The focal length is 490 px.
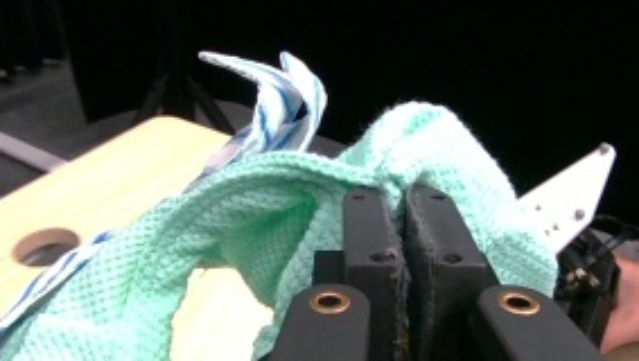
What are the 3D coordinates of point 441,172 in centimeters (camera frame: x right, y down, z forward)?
(2.9, -0.2, 11.7)

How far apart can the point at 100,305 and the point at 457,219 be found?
0.092 meters

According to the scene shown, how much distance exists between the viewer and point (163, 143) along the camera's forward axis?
1.908 ft

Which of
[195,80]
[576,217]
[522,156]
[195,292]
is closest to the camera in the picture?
[576,217]

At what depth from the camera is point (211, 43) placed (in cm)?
157.7

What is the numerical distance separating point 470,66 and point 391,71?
21.0 centimetres

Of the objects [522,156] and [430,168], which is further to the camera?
[522,156]

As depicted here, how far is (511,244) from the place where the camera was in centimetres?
11.0

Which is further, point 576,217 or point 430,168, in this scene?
point 576,217

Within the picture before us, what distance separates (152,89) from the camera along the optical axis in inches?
64.31

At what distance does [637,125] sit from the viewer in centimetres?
100.6

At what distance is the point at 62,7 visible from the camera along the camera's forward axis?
1412 mm

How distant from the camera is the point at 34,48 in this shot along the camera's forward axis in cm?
214.7

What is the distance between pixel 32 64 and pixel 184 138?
195.0cm

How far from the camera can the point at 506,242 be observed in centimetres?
11.1

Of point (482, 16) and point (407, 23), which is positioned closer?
point (482, 16)

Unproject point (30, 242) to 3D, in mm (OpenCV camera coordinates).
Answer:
(-245, 53, 430)

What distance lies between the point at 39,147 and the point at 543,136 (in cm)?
158.0

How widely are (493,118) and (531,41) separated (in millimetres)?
198

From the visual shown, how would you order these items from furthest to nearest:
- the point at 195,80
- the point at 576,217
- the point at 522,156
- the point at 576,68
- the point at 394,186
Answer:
the point at 195,80 → the point at 522,156 → the point at 576,68 → the point at 576,217 → the point at 394,186

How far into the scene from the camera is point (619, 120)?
1.022m

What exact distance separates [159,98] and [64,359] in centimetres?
163.2

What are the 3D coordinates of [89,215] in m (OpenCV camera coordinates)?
(-0.212, 0.033, 0.466)
